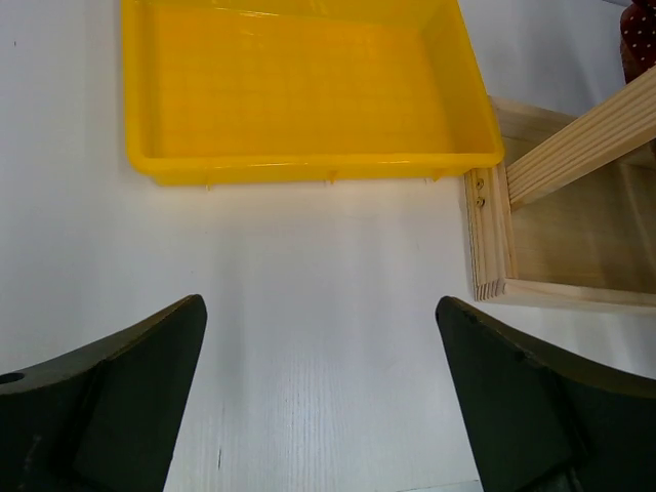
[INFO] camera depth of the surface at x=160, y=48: 0.410 m
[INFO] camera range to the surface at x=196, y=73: 0.413 m
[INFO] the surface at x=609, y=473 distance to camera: 0.064 m
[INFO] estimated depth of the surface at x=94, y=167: 0.358 m
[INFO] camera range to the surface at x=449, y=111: 0.483 m
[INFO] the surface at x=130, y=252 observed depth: 0.346 m
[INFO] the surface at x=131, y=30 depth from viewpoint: 0.352 m
